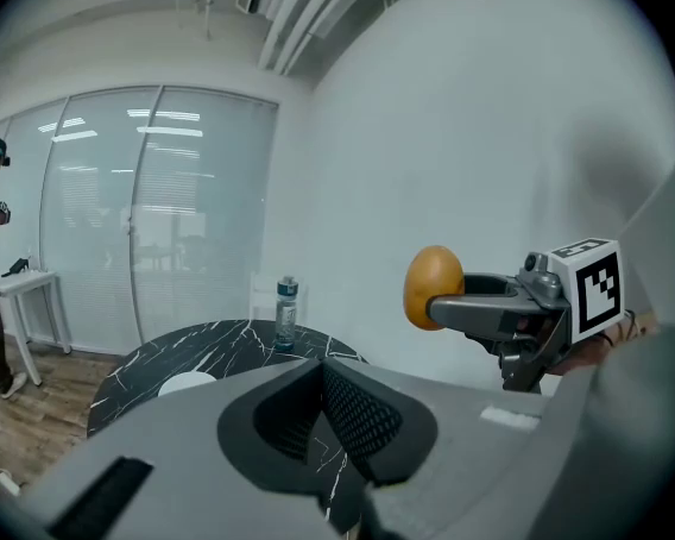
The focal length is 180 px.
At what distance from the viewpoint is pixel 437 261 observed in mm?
158

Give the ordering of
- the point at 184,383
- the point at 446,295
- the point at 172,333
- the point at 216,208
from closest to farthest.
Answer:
the point at 446,295 → the point at 184,383 → the point at 172,333 → the point at 216,208

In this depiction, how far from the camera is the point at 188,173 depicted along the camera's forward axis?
40.11 inches

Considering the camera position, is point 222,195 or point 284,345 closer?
point 284,345

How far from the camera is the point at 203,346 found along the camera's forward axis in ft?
1.628

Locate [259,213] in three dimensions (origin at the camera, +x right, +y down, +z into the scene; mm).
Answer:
(-650, -477, 1384)

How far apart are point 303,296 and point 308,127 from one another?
148.0cm

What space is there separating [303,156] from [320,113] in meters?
0.390

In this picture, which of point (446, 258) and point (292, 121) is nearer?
point (446, 258)

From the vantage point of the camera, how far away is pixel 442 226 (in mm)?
478

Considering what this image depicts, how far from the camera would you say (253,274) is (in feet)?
3.759

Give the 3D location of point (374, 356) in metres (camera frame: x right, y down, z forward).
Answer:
(0.157, 0.354, 0.697)

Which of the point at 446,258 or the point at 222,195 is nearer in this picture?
the point at 446,258

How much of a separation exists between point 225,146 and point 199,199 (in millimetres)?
485

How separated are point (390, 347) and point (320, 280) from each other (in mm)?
587

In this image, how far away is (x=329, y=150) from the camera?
3.374 feet

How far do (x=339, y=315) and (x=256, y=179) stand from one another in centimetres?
127.6

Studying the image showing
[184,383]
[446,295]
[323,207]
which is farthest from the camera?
[323,207]

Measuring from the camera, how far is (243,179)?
1256 millimetres

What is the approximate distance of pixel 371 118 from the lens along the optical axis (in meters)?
0.704

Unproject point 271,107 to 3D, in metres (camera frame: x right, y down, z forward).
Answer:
(-0.571, -1.478, 1.221)

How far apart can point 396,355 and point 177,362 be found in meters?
0.728

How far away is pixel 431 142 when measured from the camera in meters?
0.478
